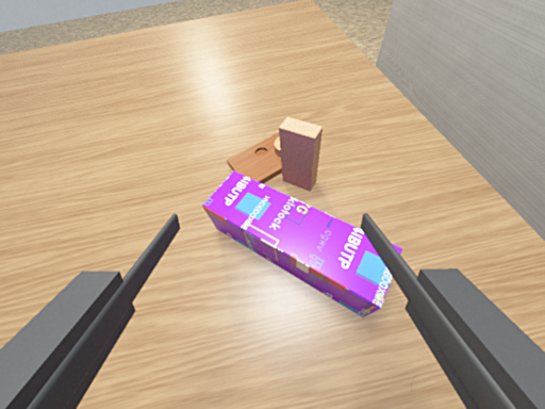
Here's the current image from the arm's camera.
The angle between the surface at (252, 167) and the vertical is 90°.
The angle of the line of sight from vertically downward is 34°.
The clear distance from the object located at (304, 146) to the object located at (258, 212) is 5 cm.
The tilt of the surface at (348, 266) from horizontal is 0°.
